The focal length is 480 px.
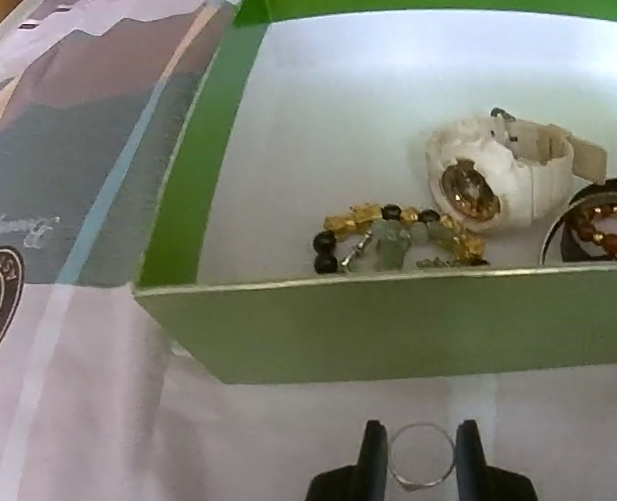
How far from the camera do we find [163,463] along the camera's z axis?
0.543ft

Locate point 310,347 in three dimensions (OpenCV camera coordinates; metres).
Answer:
(0.000, 0.030, 0.146)

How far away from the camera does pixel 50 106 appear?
345mm

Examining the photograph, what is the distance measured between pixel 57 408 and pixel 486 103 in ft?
0.883

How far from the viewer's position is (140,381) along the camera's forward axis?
0.609 ft

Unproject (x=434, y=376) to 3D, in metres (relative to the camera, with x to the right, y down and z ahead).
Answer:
(0.046, 0.046, 0.166)

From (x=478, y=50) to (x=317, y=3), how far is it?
3.97 inches

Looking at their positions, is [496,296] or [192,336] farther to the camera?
[192,336]

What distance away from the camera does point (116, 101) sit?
32.3 centimetres

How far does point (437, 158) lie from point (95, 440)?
185 millimetres

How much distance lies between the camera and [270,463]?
0.161 metres

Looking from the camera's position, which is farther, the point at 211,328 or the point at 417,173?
the point at 417,173

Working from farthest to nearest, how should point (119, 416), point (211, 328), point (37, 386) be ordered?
1. point (37, 386)
2. point (119, 416)
3. point (211, 328)

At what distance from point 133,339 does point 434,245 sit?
0.137 m

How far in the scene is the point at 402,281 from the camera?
111 mm

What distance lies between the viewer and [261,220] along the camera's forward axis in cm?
22.5

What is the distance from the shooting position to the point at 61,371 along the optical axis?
20.2 cm

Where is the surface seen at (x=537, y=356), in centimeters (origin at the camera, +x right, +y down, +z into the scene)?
(7.8, 3.6, 14.8)

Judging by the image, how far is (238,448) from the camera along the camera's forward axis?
0.544ft

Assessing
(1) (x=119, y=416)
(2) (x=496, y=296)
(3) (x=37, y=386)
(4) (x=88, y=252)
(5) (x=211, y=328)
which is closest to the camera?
(2) (x=496, y=296)

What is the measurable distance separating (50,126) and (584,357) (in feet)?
1.248

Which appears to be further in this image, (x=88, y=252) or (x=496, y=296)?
(x=88, y=252)

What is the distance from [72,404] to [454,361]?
0.546 ft
